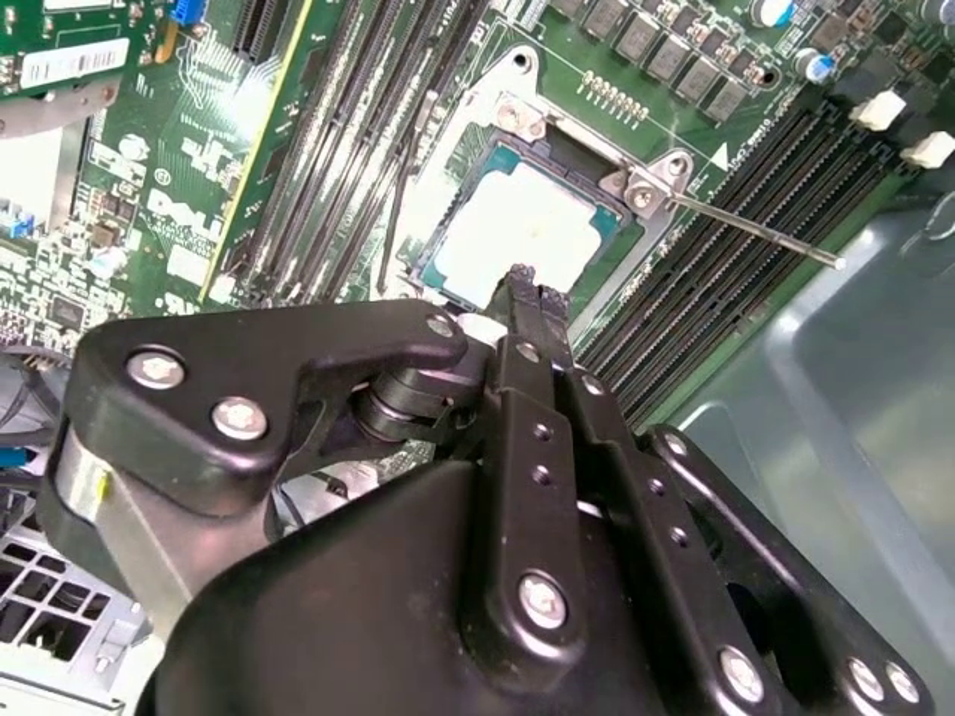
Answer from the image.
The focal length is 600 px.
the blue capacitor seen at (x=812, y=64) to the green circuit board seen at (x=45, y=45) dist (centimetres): 18
